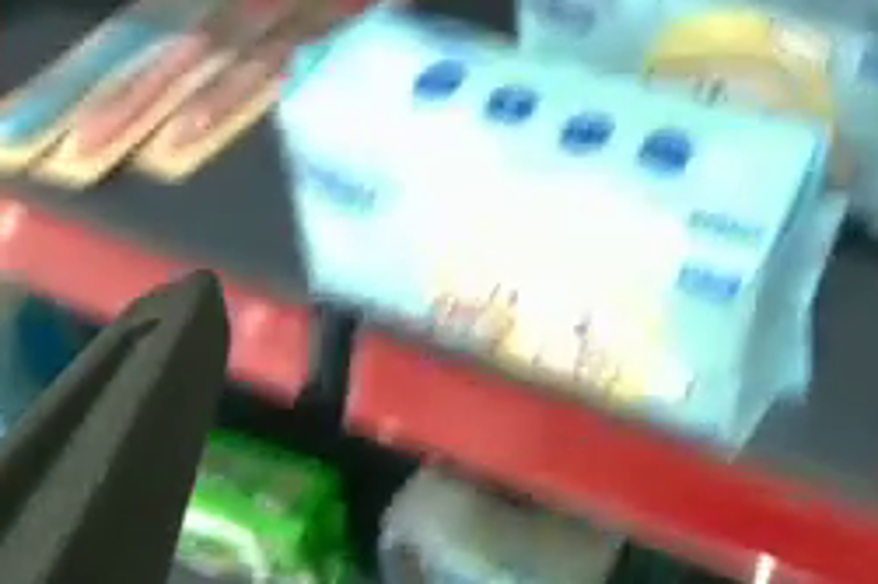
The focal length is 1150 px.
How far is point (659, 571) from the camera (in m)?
0.764
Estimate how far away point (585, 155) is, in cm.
41.0
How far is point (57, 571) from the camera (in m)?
0.088
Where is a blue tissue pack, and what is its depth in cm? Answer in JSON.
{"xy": [582, 218], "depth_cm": 39.8}
